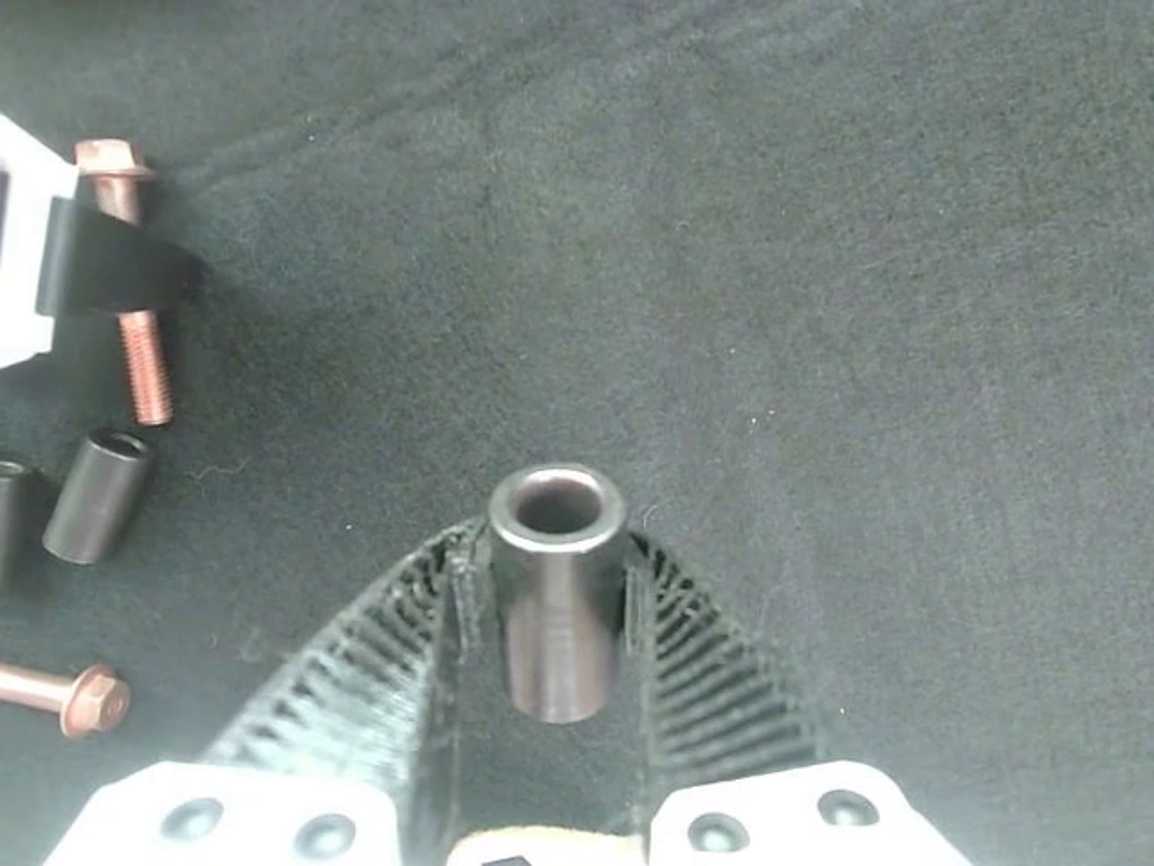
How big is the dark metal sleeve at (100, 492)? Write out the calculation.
Physical span: about 4.0 cm
Edges: (73, 561), (125, 433)
Apparent span = sqrt((125 - 73)^2 + (561 - 433)^2) = 138 px
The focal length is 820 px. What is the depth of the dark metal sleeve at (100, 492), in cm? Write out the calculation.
Distance = focal length * physical span / apparent span = 820 * 4.0 / 138 = 23.8 cm
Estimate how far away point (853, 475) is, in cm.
22.6
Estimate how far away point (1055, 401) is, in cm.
22.0
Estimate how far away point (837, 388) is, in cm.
22.3
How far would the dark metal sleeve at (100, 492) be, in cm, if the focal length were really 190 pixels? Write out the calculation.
Distance = focal length * physical span / apparent span = 190 * 4.0 / 138 = 5.5 cm
